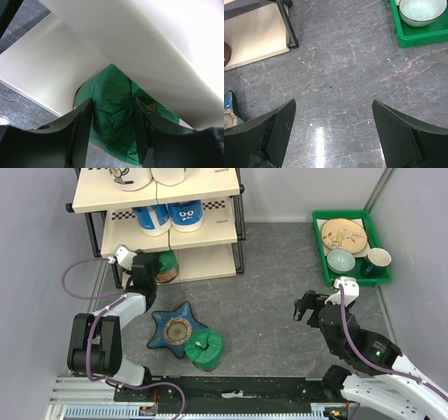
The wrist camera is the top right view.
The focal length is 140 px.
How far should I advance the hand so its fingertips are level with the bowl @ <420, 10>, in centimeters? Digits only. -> 32.1
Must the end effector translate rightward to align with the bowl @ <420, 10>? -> yes
